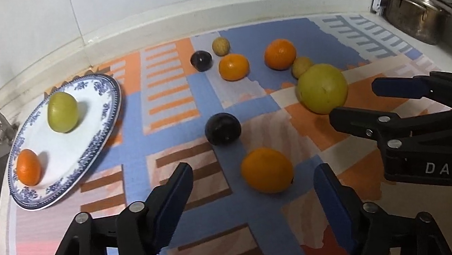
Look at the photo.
If this photo were mirrored side-to-side, on which side of centre would the blue-rimmed plate at x=97, y=132 be: left or right?
Answer: right
If this image were displayed normally, would the part of the steel pot at x=414, y=17 show up on the left or right half?
Answer: right
